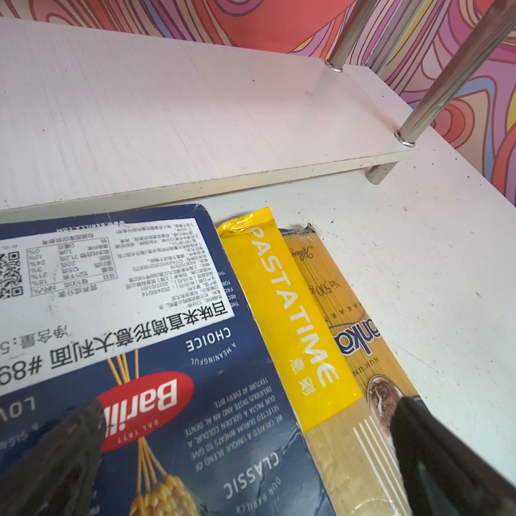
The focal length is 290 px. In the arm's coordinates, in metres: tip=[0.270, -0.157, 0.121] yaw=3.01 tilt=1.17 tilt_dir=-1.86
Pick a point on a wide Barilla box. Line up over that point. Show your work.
Wide Barilla box: pixel (81, 286)
Going straight down, the gripper lands at: (215, 435)
Error right in the picture ≈ -0.068 m
Error up in the picture ≈ 0.052 m
Picture right, in the arm's axes = (cos(yaw), sin(yaw)) = (cos(3.01), sin(3.01)) = (-0.991, 0.131)
Picture up, in the arm's axes = (-sin(yaw), cos(yaw)) = (-0.131, -0.991)
Move = error right × picture right + error up × picture up = -0.068 × (-0.991, 0.131) + 0.052 × (-0.131, -0.991) = (0.061, -0.060) m
Goal = tip + move = (0.270, -0.157) + (0.061, -0.060) = (0.331, -0.217) m
Distance to move = √(0.061² + (-0.060)²) = 0.086 m
Lined up before moving (within 0.02 m)? 0.086 ≥ 0.02, so no
